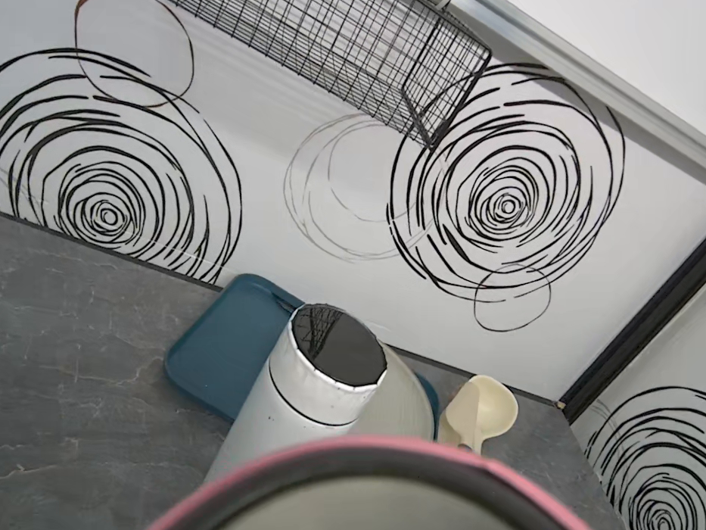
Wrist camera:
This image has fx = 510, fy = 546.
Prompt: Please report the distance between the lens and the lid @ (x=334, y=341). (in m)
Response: approx. 0.294m

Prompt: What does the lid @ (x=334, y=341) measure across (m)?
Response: approx. 0.060m

